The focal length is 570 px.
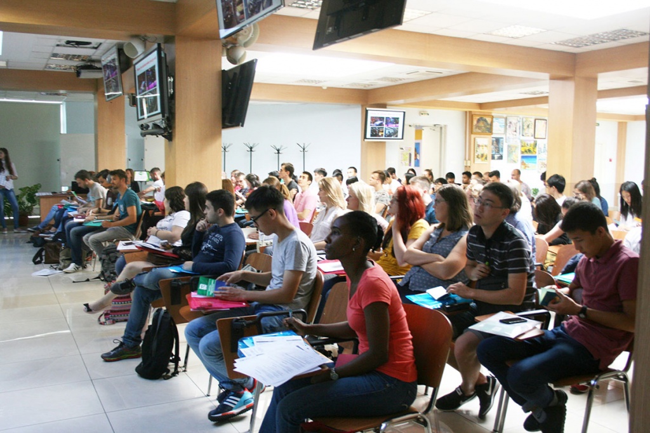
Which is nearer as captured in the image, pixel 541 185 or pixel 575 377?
pixel 575 377

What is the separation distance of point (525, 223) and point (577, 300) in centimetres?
122

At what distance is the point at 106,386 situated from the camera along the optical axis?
366 centimetres

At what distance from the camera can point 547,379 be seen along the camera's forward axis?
2502 millimetres

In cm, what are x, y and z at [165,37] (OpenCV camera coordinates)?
(-184, -206, 660)

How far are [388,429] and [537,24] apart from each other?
20.8ft

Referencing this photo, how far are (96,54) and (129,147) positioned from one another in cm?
799

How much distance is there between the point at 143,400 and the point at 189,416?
1.31 ft

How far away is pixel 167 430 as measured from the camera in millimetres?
3047

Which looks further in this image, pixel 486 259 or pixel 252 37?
pixel 252 37

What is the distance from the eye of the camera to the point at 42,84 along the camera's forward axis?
11.4m

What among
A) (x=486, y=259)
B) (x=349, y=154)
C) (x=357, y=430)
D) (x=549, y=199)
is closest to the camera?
(x=357, y=430)

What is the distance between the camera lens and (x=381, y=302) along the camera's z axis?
2.13 meters

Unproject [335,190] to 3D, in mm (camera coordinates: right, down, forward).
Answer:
(101, -254, 5500)

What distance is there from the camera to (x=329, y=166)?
16734 mm

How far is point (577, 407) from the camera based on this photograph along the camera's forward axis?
3311mm

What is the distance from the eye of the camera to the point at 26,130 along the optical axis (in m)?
16.6

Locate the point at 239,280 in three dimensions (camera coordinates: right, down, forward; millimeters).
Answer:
(-509, 384, 3408)

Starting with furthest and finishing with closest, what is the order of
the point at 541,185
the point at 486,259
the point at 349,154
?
the point at 541,185, the point at 349,154, the point at 486,259

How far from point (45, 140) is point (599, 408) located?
1707 cm

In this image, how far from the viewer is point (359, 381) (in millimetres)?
2123

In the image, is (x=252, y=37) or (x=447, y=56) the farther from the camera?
(x=447, y=56)

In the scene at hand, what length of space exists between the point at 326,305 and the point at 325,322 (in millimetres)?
89
